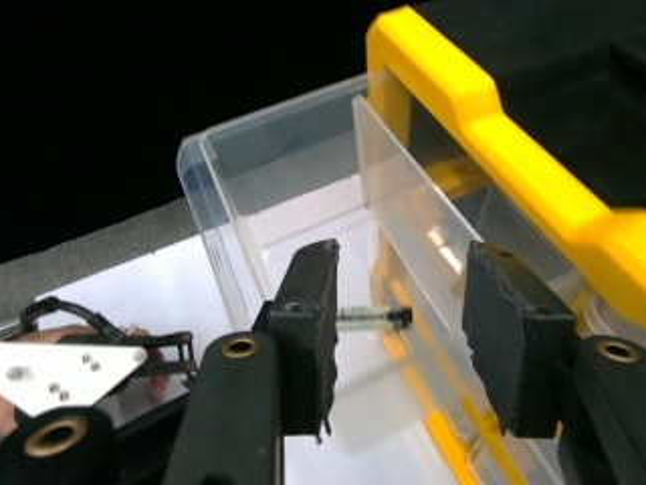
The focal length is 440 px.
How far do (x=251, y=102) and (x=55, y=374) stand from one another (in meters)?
0.85

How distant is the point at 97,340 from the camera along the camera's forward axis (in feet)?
0.98

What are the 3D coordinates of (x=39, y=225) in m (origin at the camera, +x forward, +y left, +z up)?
(1.125, 0.690, 0.042)

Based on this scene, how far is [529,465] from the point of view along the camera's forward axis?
21.9 centimetres

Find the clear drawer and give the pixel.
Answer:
[265, 182]

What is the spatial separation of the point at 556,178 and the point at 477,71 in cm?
4.9

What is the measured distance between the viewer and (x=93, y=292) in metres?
0.49

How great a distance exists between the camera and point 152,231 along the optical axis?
48.96 inches

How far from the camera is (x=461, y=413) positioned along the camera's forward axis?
0.27 m

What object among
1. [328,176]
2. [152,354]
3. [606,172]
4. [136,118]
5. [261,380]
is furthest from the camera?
[136,118]

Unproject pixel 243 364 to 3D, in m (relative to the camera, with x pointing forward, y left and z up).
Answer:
(0.065, 0.011, -0.018)

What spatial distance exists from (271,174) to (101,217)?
3.660ft

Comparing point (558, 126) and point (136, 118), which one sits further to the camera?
point (136, 118)

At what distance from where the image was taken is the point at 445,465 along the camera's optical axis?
356 millimetres

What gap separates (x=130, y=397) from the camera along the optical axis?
42.4cm

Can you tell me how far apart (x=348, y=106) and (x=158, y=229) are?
45.13 inches

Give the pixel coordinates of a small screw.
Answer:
[372, 322]

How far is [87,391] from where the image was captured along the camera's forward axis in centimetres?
27.2

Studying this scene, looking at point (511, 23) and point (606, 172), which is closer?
point (606, 172)
